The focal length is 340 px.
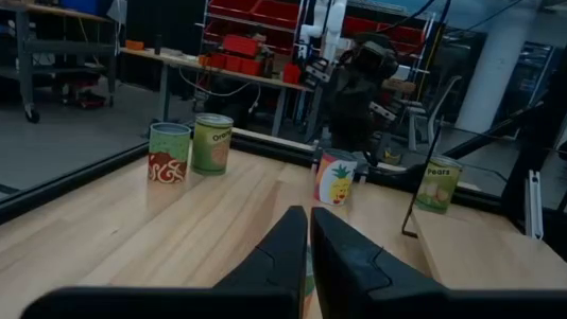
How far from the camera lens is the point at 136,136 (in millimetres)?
3326

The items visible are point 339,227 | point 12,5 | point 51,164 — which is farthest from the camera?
point 12,5

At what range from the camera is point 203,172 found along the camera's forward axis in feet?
2.068

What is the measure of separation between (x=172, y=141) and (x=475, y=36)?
4479 mm

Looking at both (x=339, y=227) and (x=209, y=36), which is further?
(x=209, y=36)

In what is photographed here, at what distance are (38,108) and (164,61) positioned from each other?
1.537 m

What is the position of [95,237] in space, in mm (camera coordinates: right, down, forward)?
(-217, 91, 390)

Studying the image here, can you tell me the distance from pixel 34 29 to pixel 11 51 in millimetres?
325

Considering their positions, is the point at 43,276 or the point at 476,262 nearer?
the point at 43,276

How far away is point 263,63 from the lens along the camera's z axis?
10.721ft

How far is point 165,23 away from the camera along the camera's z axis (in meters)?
4.179

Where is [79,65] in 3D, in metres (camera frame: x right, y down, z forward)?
(-2.322, -1.072, 3.891)

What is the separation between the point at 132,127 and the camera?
11.610 ft

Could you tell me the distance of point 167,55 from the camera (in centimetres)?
336.2

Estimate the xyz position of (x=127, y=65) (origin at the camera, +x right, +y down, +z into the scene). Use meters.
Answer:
(-2.217, -1.344, 4.897)

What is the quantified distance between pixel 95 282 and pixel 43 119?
3.753 meters

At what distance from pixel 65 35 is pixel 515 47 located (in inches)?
198.30

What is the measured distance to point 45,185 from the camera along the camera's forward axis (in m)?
0.446

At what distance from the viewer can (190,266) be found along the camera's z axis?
0.375 m

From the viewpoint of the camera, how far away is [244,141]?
0.840 meters

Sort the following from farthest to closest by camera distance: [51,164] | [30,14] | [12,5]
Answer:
[30,14] > [12,5] > [51,164]

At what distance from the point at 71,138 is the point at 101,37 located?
156.8 centimetres

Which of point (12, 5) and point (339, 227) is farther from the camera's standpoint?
point (12, 5)
